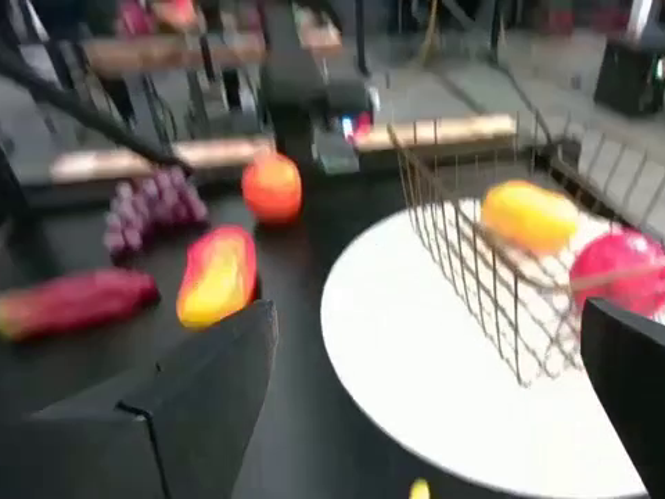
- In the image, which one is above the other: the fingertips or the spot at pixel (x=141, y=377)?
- The fingertips.
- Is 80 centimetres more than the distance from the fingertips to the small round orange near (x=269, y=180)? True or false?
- True.
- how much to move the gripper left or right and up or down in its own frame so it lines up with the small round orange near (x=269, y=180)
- Left: 15.3 centimetres, down: 5.5 centimetres.
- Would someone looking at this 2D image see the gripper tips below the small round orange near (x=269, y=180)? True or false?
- True.
